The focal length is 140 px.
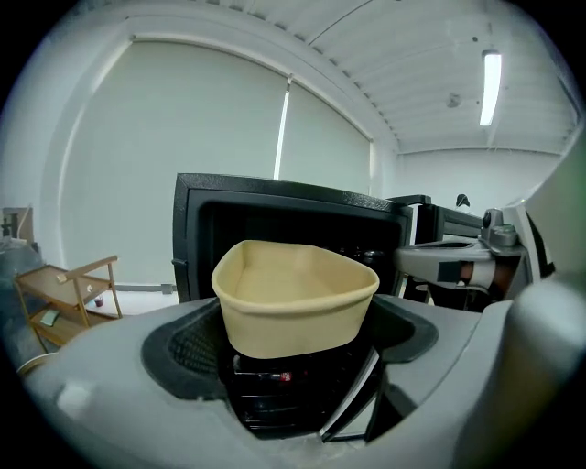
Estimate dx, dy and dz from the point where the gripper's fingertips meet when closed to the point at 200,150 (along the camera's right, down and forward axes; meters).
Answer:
(-0.654, -0.615, 0.645)

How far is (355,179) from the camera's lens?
1829mm

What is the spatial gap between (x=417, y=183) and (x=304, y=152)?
2.56m

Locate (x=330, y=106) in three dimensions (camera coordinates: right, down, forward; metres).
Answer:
(0.457, -1.634, 1.394)

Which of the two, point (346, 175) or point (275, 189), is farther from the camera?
point (346, 175)

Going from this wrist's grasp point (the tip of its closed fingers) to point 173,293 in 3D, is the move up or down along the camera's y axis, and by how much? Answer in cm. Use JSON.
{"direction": "down", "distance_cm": 40.7}

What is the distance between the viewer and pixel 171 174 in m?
0.68

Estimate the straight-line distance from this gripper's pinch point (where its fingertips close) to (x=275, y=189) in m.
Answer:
0.12

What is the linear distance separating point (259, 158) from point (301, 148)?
471mm

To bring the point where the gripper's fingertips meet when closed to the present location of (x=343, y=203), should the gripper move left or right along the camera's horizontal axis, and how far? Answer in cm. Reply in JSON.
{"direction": "right", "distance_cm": 5.8}

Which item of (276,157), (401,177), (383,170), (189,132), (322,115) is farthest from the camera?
(401,177)

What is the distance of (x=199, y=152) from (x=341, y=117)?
182.8 centimetres

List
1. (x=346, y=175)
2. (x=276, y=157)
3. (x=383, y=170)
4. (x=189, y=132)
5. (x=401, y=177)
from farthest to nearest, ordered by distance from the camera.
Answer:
(x=401, y=177) → (x=383, y=170) → (x=346, y=175) → (x=276, y=157) → (x=189, y=132)

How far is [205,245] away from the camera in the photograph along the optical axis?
0.16m

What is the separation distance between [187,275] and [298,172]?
127.6 centimetres

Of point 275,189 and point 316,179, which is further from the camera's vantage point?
point 316,179

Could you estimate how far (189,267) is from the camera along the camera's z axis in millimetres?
143

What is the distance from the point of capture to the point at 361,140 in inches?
72.97

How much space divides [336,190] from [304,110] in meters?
1.61

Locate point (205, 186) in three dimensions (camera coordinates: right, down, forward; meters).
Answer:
(-0.102, -0.053, 0.138)

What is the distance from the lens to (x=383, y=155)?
1.97 metres

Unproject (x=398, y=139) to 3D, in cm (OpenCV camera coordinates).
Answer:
(216.3, -193.9, 214.9)

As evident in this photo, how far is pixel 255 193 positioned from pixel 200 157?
0.98 m

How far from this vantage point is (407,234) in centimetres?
21.4

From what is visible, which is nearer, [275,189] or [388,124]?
[275,189]

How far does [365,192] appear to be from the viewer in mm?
2043

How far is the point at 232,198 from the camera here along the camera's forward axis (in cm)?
14.7
